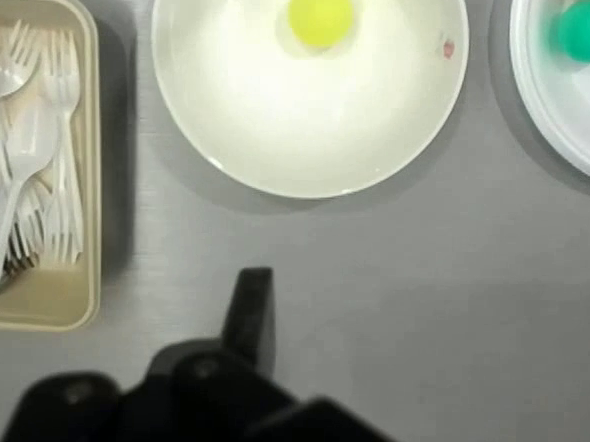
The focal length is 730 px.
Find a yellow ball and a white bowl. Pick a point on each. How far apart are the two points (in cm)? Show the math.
Yellow ball: at (321, 14), depth: about 44.3 cm
White bowl: at (308, 119), depth: about 48.0 cm
Difference across the image: about 6.0 cm
Depth difference = 48.0 - 44.3 = 3.7 cm
Total distance = sqrt(difference across the image^2 + depth difference^2) = sqrt(6.0^2 + 3.7^2) = 7.0 cm
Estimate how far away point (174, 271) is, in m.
0.534
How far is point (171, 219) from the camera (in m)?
0.523
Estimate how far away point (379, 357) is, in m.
0.554
